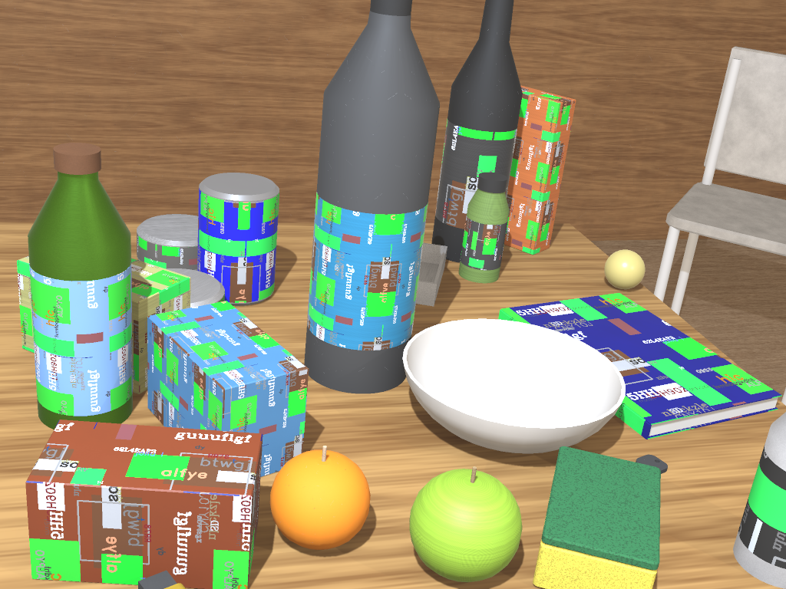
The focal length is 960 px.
[request] Depth of the bottle at (485, 230) from the viewer? A rough figure will do. Tell me briefly.
[reply] The bottle at (485, 230) is at a depth of 991 millimetres.
[request] From this vantage point, how far off is the can at (169, 241)? A rough figure will do. Tell me briefly.
[reply] Seen from the camera, the can at (169, 241) lies at a depth of 943 millimetres.
[request] What's the length of the vector from the box at (226, 379) to the bottle at (485, 230)? A rough figure will do. Tell me briefly.
[reply] The distance separating the box at (226, 379) and the bottle at (485, 230) is roughly 438 millimetres.
